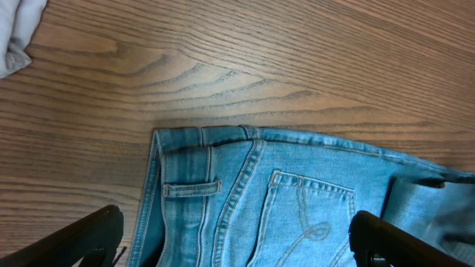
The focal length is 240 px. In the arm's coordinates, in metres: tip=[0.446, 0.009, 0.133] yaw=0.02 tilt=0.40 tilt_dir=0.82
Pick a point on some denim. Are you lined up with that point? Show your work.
Denim: at (257, 191)
Where the gripper would land: (200, 153)
Offset right in the image ≈ 0.054 m
Offset up in the image ≈ -0.043 m
Image right, in the arm's axes = (cos(yaw), sin(yaw)) = (cos(0.02), sin(0.02)) = (1.000, 0.020)
Image up, in the arm's axes = (-sin(yaw), cos(yaw)) = (-0.020, 1.000)
Move = offset right × image right + offset up × image up = 0.054 × (1.000, 0.020) + (-0.043) × (-0.020, 1.000) = (0.055, -0.042) m
New position = tip + move = (0.446, 0.009) + (0.055, -0.042) = (0.501, -0.033) m
Distance to move = √(0.055² + (-0.042)²) = 0.069 m
Lined up (within 0.02 m)? 0.069 ≥ 0.02, so no
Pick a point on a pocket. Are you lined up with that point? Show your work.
Pocket: at (307, 214)
Where the gripper would land: (200, 153)
Offset right in the image ≈ 0.116 m
Offset up in the image ≈ -0.080 m
Image right, in the arm's axes = (cos(yaw), sin(yaw)) = (cos(0.02), sin(0.02)) = (1.000, 0.020)
Image up, in the arm's axes = (-sin(yaw), cos(yaw)) = (-0.020, 1.000)
Move = offset right × image right + offset up × image up = 0.116 × (1.000, 0.020) + (-0.080) × (-0.020, 1.000) = (0.118, -0.078) m
New position = tip + move = (0.446, 0.009) + (0.118, -0.078) = (0.564, -0.069) m
Distance to move = √(0.118² + (-0.078)²) = 0.141 m
Lined up (within 0.02 m)? 0.141 ≥ 0.02, so no
